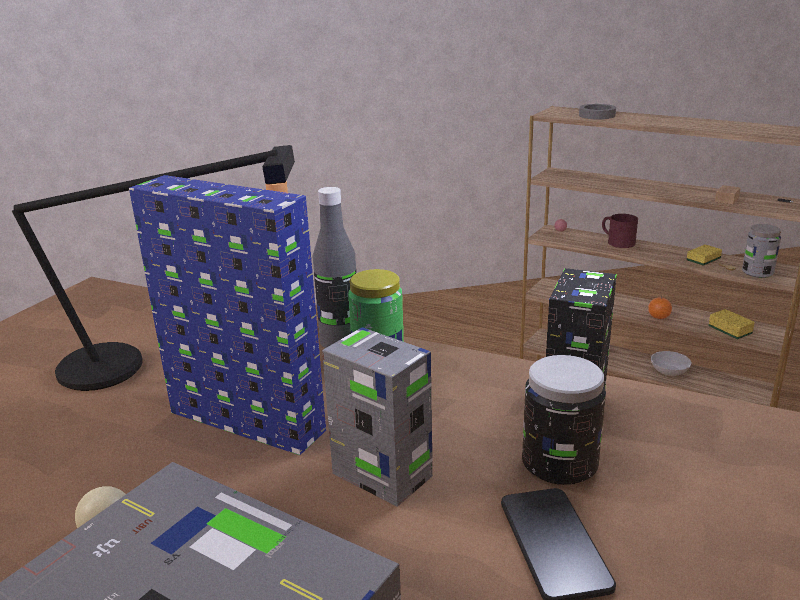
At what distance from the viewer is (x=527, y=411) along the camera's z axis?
803 mm

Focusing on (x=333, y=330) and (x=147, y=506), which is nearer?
(x=147, y=506)

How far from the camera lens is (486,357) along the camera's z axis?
1.07 m

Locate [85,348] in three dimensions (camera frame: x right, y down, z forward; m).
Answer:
(-0.433, 0.067, 1.043)

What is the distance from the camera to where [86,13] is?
269.3 cm

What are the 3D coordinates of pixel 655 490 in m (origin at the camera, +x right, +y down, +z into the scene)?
(0.270, 0.201, 0.800)

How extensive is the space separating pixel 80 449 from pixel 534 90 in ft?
8.77

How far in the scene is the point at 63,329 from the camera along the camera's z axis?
1186mm

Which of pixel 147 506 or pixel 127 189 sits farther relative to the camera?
pixel 127 189

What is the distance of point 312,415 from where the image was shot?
88.1 centimetres

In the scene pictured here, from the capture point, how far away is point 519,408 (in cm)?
94.8

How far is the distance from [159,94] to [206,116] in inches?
7.32

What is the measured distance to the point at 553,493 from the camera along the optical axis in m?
0.79

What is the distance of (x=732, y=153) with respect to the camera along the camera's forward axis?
349.7 centimetres

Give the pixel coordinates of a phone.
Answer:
[557, 546]

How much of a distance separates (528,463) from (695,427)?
226mm

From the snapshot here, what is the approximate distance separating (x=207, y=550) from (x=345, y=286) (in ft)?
1.55

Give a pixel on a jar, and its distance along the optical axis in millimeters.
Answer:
[563,419], 771 millimeters
